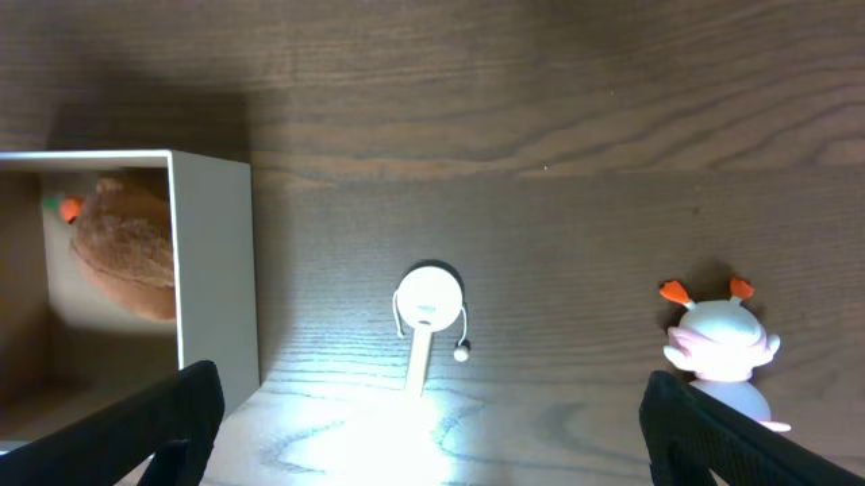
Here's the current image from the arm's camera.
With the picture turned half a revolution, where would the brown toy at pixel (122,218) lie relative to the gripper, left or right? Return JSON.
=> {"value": "right"}
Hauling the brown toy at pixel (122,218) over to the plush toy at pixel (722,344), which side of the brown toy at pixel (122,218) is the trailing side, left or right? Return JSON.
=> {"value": "left"}
